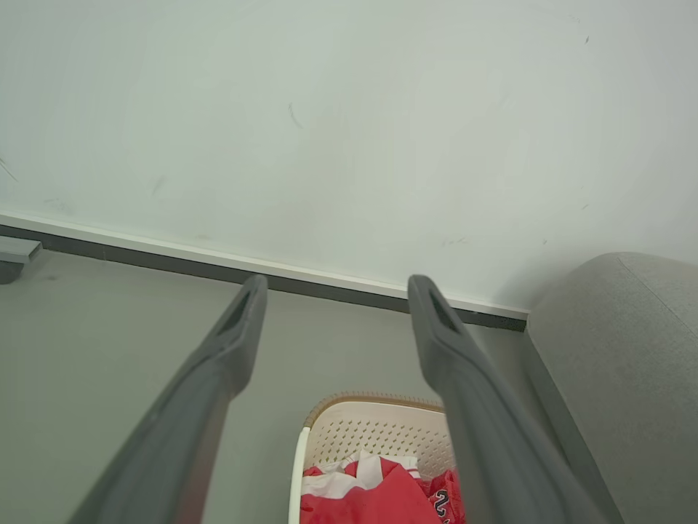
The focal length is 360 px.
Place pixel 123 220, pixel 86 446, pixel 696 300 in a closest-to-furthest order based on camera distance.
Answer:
pixel 86 446 < pixel 696 300 < pixel 123 220

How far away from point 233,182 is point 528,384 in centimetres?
73.4

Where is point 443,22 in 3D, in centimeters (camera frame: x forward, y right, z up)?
(52.4, 13.9, 35.1)

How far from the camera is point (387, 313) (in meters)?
0.827

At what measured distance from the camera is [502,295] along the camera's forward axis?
0.841 m

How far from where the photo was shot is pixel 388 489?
433 mm

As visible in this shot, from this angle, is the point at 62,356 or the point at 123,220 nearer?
the point at 62,356

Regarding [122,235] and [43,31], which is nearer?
[43,31]

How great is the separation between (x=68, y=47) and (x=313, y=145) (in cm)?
38.7

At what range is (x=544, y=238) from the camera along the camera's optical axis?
29.90 inches

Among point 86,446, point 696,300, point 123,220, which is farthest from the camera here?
point 123,220

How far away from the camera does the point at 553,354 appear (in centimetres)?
66.4

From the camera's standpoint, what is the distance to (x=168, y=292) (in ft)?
2.213

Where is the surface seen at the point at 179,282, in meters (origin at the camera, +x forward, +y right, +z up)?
(0.702, -0.346, -0.042)

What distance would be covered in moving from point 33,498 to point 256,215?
0.518 metres

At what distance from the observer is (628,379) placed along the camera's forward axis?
1.715 ft

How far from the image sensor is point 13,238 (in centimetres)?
56.5

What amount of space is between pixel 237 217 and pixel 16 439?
0.464 m

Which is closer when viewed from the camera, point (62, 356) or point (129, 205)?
point (62, 356)

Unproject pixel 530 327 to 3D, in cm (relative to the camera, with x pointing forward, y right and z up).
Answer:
(74.2, 38.0, -13.8)

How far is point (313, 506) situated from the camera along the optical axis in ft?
1.355

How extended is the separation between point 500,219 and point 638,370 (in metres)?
0.346

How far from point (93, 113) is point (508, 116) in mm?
680
